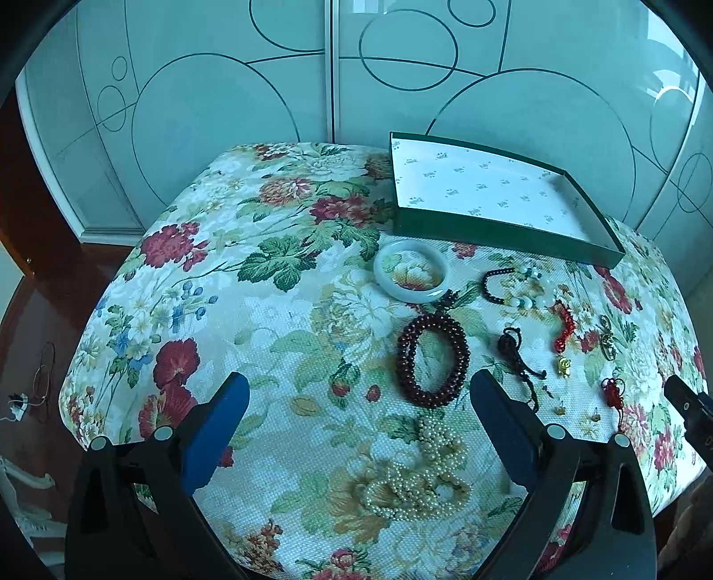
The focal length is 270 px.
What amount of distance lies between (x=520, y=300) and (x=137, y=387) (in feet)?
1.139

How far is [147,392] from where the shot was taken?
0.165 metres

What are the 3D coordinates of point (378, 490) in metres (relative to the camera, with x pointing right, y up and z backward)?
(0.012, -0.118, -0.139)

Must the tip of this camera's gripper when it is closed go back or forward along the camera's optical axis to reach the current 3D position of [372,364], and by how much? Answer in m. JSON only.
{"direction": "forward", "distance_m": 0.060}

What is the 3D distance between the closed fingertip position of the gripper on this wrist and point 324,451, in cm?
7.0

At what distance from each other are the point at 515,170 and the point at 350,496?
49.1 centimetres

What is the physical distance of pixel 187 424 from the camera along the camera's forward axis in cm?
6.9

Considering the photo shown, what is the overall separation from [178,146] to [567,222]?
30.71 inches

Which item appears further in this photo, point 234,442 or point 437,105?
point 437,105

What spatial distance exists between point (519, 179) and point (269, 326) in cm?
43.0

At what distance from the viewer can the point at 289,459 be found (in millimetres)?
149

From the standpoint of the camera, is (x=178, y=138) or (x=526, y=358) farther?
(x=178, y=138)

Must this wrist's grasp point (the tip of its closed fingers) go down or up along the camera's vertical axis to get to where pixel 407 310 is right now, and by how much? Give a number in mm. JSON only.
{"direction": "up", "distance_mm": 25}

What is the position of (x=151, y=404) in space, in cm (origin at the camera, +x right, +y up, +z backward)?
(-16.6, -8.5, -16.0)

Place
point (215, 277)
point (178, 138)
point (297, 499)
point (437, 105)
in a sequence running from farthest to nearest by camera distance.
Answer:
point (178, 138), point (437, 105), point (215, 277), point (297, 499)

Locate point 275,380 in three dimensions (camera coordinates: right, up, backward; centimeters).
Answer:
(-5.9, -5.8, -18.1)

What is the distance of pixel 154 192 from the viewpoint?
581 mm

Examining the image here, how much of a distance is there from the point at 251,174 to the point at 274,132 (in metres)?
0.162

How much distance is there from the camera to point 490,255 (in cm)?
25.8

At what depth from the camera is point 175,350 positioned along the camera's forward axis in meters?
0.190

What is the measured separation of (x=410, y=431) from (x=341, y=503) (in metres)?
0.065

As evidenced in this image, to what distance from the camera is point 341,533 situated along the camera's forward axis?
0.396ft

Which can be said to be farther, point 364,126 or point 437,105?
point 364,126

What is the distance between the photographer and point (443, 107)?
1.144ft

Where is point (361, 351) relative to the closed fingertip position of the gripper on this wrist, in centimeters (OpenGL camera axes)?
(0.2, -0.3, -6.5)

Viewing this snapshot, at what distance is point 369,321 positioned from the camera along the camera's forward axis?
21.0 centimetres

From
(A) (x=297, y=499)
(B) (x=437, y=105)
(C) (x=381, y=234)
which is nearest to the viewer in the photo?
(A) (x=297, y=499)
